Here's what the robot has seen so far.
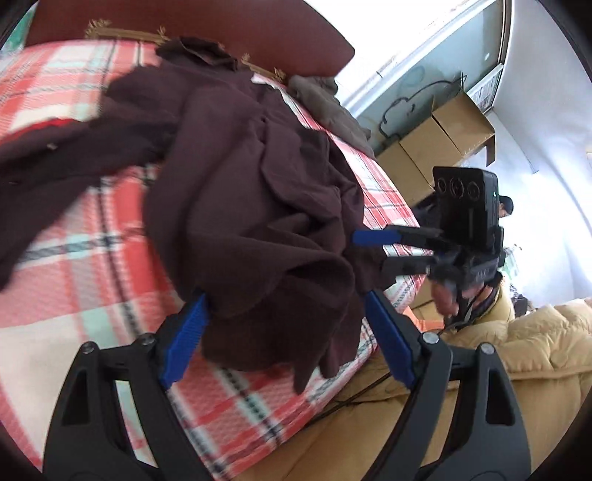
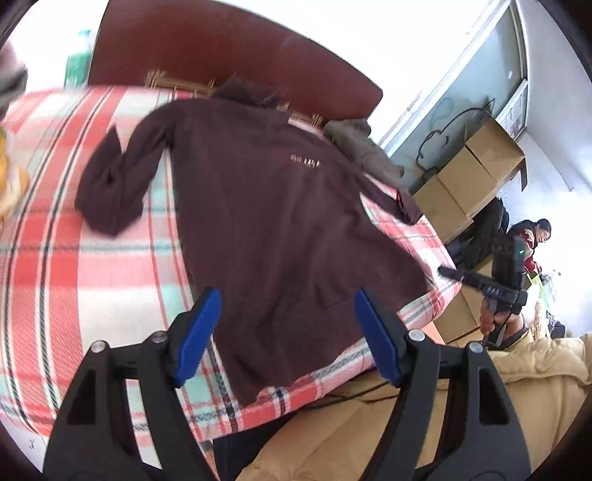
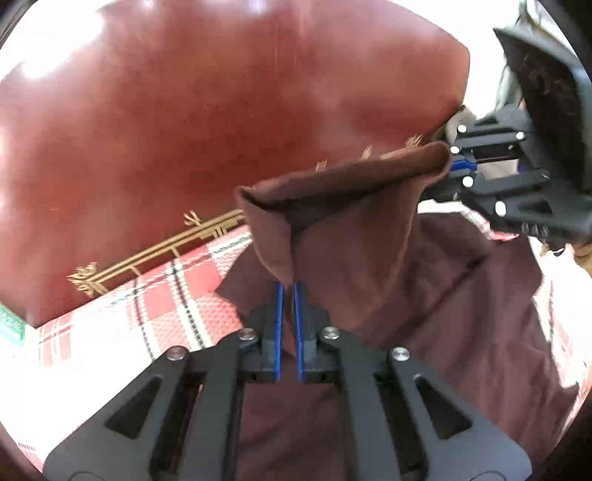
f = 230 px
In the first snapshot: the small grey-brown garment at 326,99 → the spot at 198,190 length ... 446 mm
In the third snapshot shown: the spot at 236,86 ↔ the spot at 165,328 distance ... 198 mm
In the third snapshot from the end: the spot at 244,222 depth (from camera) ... 168 mm
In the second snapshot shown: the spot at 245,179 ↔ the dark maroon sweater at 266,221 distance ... 75 mm
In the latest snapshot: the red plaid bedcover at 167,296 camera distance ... 181 mm
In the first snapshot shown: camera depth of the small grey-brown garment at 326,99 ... 460 mm
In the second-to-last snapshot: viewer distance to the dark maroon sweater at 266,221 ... 275 mm
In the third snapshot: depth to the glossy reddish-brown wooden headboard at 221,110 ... 143 mm
